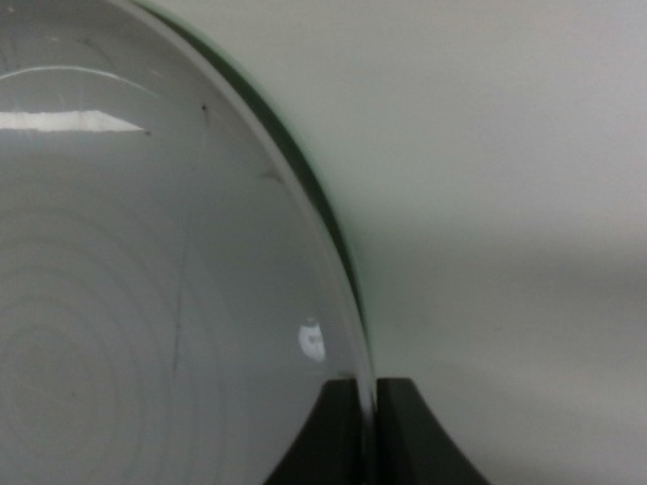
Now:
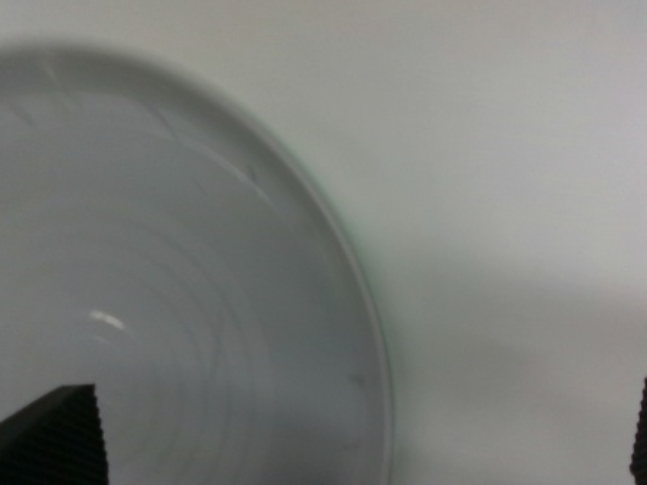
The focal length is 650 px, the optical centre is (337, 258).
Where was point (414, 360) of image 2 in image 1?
[368, 294]
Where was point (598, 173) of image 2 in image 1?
[539, 67]
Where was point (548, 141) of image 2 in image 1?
[481, 39]
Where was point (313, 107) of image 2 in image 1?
[232, 38]
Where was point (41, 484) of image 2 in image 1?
on the gripper
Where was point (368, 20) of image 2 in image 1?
out of view
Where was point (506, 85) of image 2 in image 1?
out of view
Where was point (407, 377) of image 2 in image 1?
[362, 313]
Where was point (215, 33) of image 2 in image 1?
out of view
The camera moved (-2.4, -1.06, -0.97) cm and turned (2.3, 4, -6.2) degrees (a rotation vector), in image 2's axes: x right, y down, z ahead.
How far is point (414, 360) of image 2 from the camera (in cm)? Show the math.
Same point in image 1: (368, 294)
Lens distortion: small
Corrected for the turn = (368, 294) rotated by (-2.3, -4, 6.2) degrees = (317, 321)
Parallax in x = 317 - 414 = -97 px
Pixels from centre = 317 - 337 = -20 px
Depth = (focal length * move right - pixels from centre * move ahead) / parallax = (650 * (-2.4) - (-20) * (-0.97)) / (-97) = (-1560 - 19.4) / (-97) = -1579.4 / (-97) = 16.3 cm
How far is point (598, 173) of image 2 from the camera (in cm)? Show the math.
Same point in image 1: (539, 67)
Lens distortion: small
Corrected for the turn = (539, 67) rotated by (-2.3, -4, 6.2) degrees = (506, 118)
Parallax in x = 506 - 598 = -92 px
Pixels from centre = 506 - 337 = 169 px
Depth = (focal length * move right - pixels from centre * move ahead) / parallax = (650 * (-2.4) - 169 * (-0.97)) / (-92) = (-1560 - (-163.93)) / (-92) = -1396.07 / (-92) = 15.2 cm
